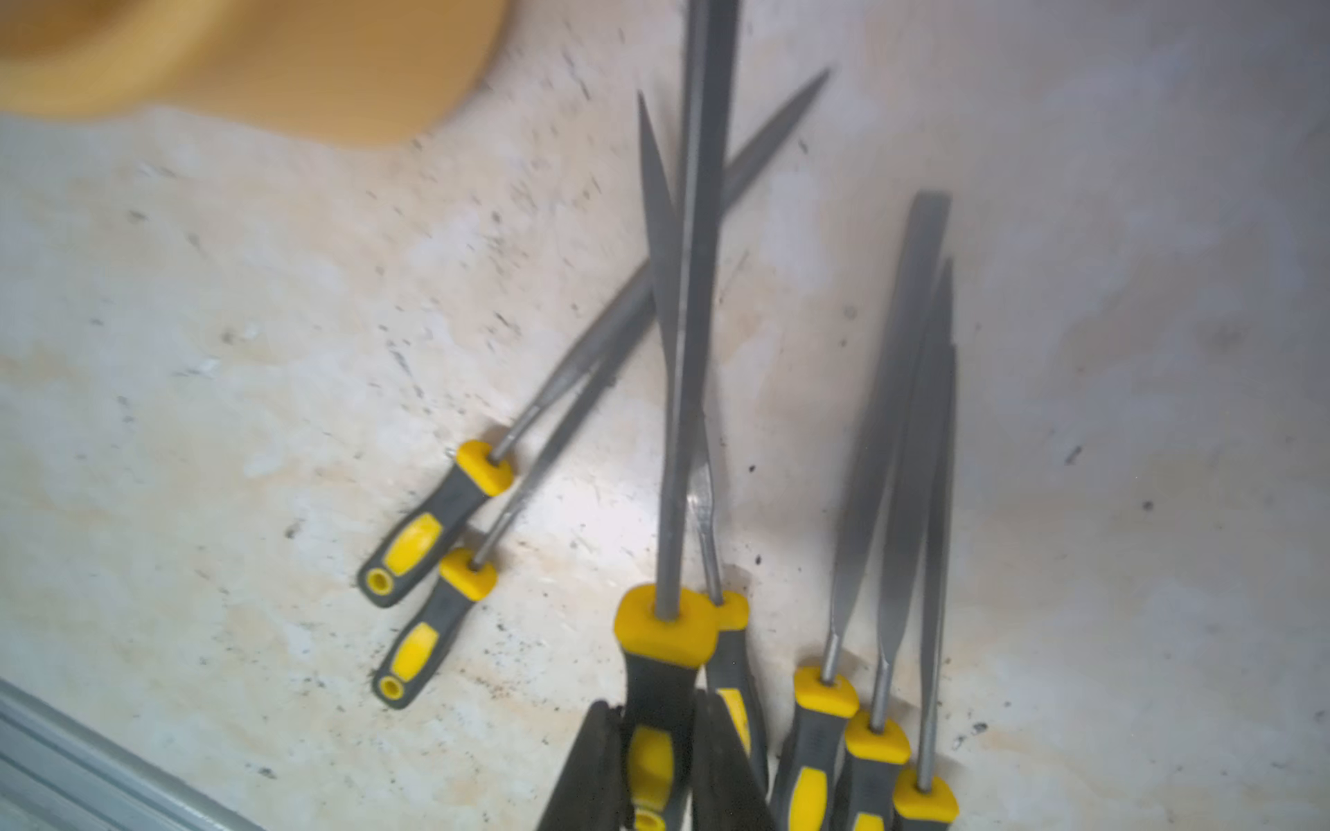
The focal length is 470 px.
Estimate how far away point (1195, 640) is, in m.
0.11
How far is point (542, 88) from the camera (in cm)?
10.6
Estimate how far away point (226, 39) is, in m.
0.06
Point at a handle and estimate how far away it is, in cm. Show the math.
Location: (427, 532)
Endpoints: (415, 509), (452, 543)
Apparent span = sqrt((452 - 415)^2 + (543 - 509)^2) = 50 px
Physical span ≈ 1.4 cm
Depth = focal length * physical span / apparent span = 470 * 1.4 / 50 = 13.2 cm
